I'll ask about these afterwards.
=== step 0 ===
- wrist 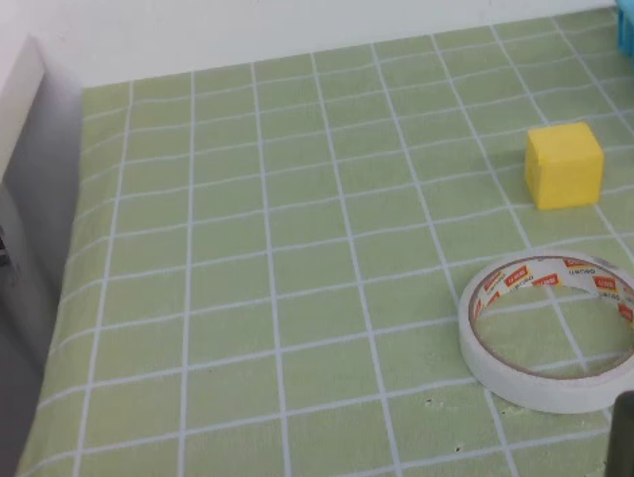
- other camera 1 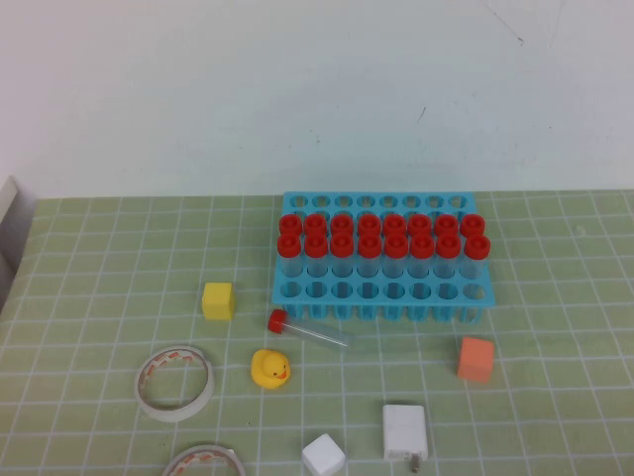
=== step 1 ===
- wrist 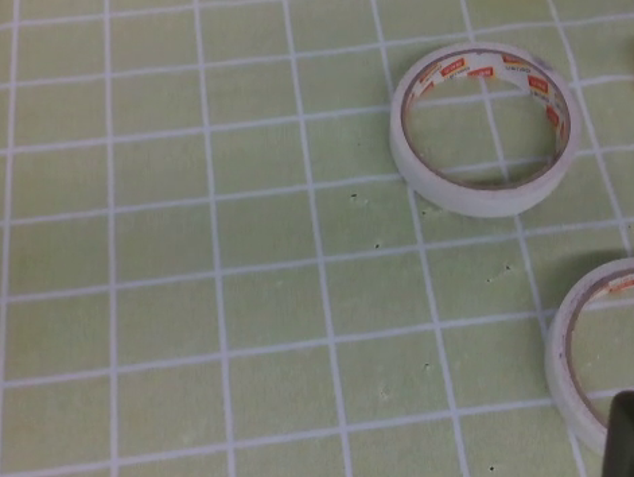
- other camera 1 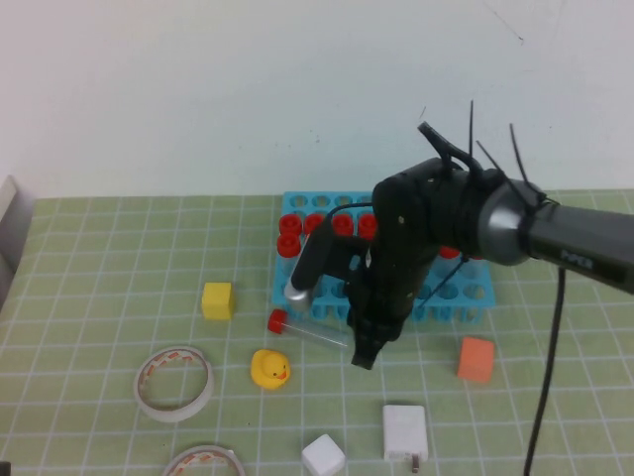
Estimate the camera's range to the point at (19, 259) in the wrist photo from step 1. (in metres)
Roughly 0.425 m from the viewpoint.
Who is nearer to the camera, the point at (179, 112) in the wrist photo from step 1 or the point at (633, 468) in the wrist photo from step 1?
It's the point at (633, 468) in the wrist photo from step 1.
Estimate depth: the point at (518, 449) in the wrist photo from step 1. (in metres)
I'd say 0.372 m.
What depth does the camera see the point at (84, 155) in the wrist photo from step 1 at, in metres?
The camera is 0.454 m from the point at (84, 155) in the wrist photo from step 1.
